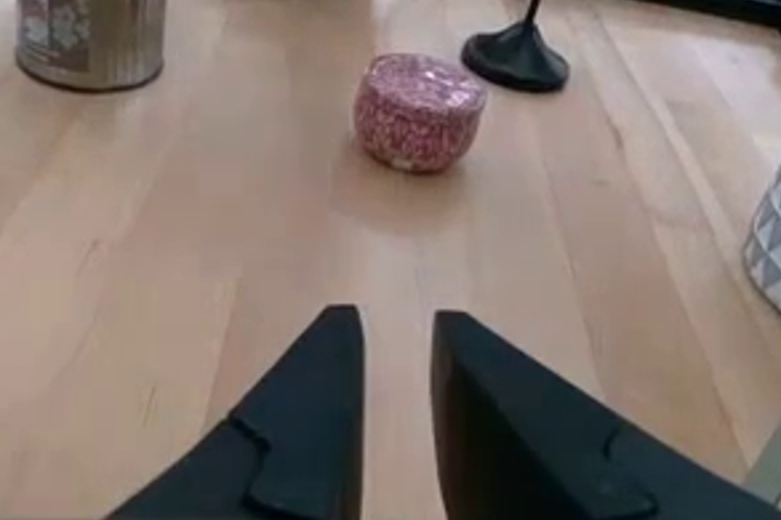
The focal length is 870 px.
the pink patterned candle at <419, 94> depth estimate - 412 millimetres.
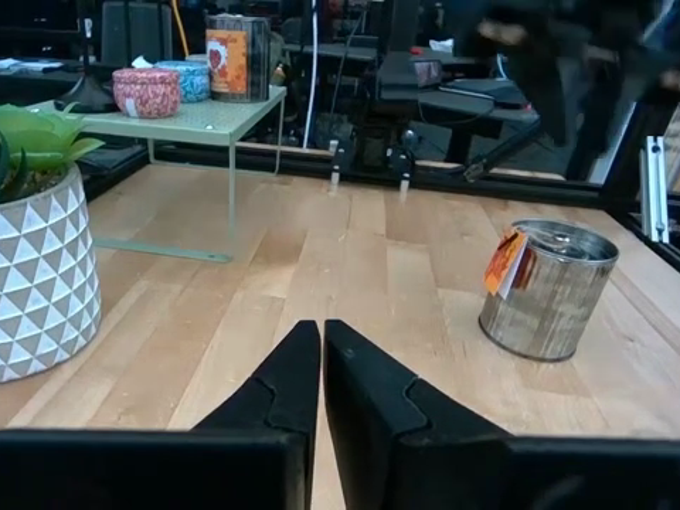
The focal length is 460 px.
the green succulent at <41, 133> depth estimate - 274 millimetres.
